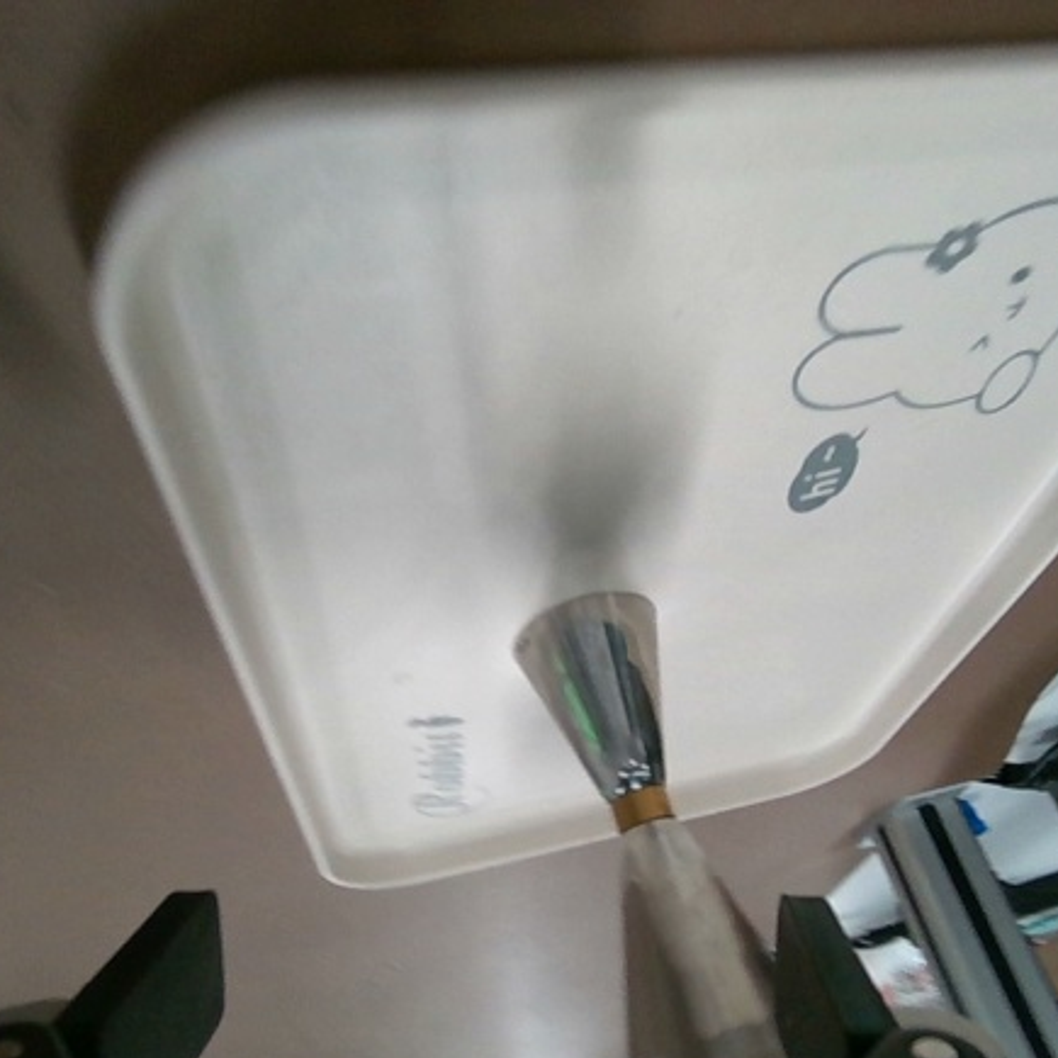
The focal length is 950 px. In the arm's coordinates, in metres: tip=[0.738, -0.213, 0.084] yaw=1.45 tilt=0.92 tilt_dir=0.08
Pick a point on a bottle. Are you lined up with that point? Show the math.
Bottle: at (604, 701)
Going straight down, the gripper lands at: (406, 565)
Offset right in the image ~ 0.039 m
Offset up in the image ~ -0.036 m
Image right, in the arm's axes = (cos(yaw), sin(yaw)) = (cos(1.45), sin(1.45)) = (0.121, 0.993)
Image up, in the arm's axes = (-sin(yaw), cos(yaw)) = (-0.993, 0.121)
Move = offset right * image right + offset up * image up = 0.039 * (0.121, 0.993) + (-0.036) * (-0.993, 0.121) = (0.040, 0.034) m
New position = tip + move = (0.738, -0.213) + (0.040, 0.034) = (0.778, -0.179) m
Distance to move = sqrt(0.040**2 + 0.034**2) = 0.052 m
Lined up (within 0.02 m)? 0.052 >= 0.02, so no
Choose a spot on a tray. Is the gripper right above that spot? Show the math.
Tray: at (383, 366)
Going straight down, the gripper lands at: (406, 565)
Offset right in the image ~ 0.005 m (measured in the arm's xy plane; from this camera angle, the point appears left of the landing spot)
Offset up in the image ~ 0.060 m
Image right, in the arm's axes = (cos(yaw), sin(yaw)) = (cos(1.45), sin(1.45)) = (0.121, 0.993)
Image up, in the arm's axes = (-sin(yaw), cos(yaw)) = (-0.993, 0.121)
Move = offset right * image right + offset up * image up = 0.005 * (0.121, 0.993) + 0.060 * (-0.993, 0.121) = (-0.059, 0.012) m
New position = tip + move = (0.738, -0.213) + (-0.059, 0.012) = (0.679, -0.201) m
Distance to move = sqrt((-0.059)**2 + 0.012**2) = 0.060 m
Lined up (within 0.02 m)? 0.060 >= 0.02, so no
